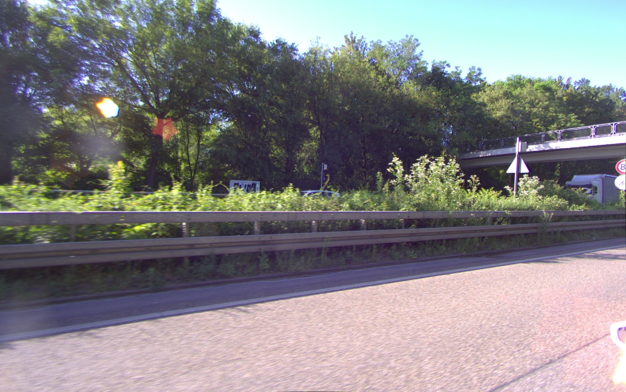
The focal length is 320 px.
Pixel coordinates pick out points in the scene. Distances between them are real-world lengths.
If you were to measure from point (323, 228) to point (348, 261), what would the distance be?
1169 mm

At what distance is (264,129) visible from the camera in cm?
2860

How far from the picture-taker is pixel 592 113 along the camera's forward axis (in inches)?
1777

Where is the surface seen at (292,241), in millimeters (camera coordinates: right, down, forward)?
(-450, 821, 6432)

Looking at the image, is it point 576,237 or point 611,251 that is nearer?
point 611,251

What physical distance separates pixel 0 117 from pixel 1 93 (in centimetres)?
154

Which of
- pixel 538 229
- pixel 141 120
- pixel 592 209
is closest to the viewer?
pixel 538 229

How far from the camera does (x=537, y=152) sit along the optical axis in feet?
101

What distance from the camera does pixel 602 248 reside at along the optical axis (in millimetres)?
10402

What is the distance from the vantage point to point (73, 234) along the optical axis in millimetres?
5020

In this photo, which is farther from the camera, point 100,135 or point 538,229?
point 100,135

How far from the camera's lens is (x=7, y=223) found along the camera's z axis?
4388 mm

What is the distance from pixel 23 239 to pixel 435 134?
3130 cm

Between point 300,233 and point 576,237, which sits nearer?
point 300,233

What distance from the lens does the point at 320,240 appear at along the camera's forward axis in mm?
6749

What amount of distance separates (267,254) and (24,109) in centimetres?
2108

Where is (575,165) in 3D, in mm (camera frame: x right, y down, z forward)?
(40709, -4899, 50251)

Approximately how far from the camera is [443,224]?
30.5ft

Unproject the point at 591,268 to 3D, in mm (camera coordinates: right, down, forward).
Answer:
(6254, 1510, 7266)

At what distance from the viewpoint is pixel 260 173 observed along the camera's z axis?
28384mm

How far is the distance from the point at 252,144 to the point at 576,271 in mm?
21562

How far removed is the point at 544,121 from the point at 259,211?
44871 mm

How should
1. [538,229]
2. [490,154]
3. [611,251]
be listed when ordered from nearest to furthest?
[611,251] < [538,229] < [490,154]
